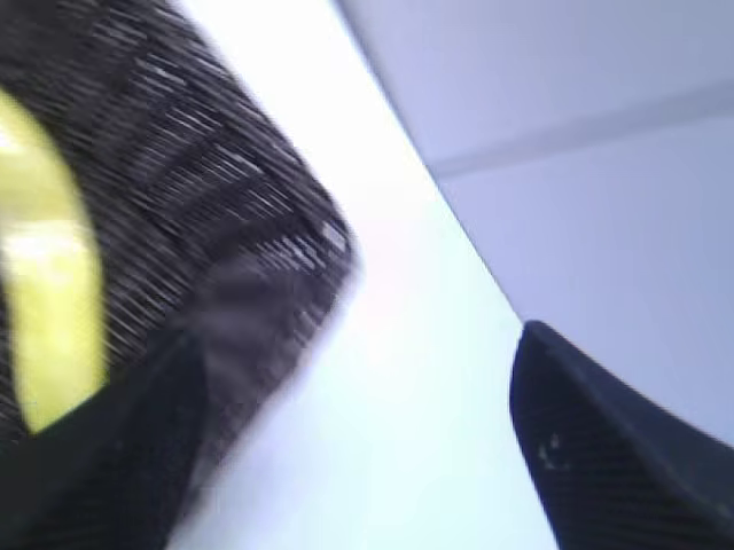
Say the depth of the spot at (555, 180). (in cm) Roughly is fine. 40 cm.
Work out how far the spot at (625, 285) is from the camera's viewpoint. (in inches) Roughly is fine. 16 in.
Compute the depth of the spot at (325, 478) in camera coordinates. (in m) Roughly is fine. 0.33 m.
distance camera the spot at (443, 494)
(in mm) 372 mm.
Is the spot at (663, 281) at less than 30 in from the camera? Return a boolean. True
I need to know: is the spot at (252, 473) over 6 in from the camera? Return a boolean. True
